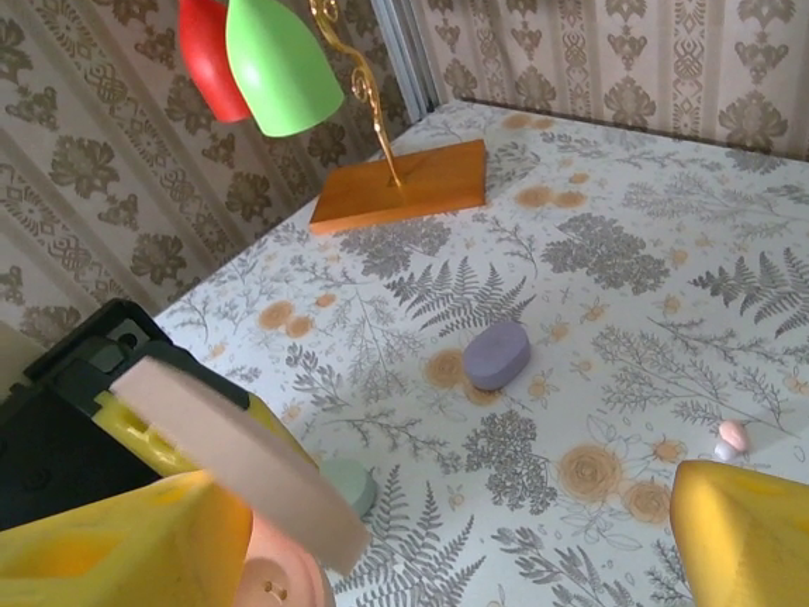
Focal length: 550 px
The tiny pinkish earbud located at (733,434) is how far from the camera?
349 millimetres.

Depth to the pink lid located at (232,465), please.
83 millimetres.

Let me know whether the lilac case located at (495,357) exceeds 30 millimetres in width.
Yes.

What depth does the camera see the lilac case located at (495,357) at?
429 millimetres.

